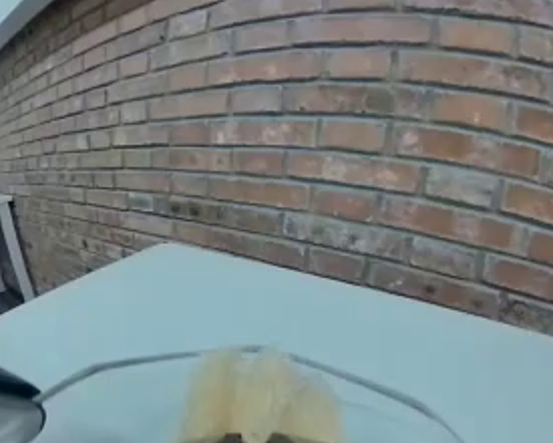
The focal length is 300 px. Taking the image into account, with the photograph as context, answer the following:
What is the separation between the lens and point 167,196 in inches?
30.11

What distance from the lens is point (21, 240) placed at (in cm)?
138.5

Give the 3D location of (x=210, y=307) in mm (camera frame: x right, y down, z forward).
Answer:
(-90, 114, 390)

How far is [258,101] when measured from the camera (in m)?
0.60

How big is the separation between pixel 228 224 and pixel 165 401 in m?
0.49

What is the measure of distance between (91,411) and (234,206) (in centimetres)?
51.3

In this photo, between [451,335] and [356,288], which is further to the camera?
[356,288]

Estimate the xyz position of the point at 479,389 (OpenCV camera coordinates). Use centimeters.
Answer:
(21.6, 16.3, 25.3)

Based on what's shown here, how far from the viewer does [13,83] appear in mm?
1077

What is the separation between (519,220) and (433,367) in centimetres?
31.0

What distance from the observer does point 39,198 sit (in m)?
1.15

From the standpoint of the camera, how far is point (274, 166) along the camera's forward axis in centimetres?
60.9

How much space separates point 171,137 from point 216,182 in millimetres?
167

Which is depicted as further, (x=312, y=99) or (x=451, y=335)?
(x=312, y=99)

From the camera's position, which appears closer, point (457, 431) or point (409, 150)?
point (457, 431)

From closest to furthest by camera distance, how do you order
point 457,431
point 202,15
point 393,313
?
point 457,431 → point 393,313 → point 202,15

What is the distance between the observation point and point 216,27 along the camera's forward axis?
1.975 ft

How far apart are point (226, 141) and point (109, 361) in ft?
1.64

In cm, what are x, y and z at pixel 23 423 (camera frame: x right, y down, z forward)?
(-13.3, 9.9, 10.3)

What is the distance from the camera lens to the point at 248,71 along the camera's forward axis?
0.59 m

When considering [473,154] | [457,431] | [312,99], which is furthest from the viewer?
[312,99]

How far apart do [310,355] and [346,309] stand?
117mm

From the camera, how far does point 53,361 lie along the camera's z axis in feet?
0.84
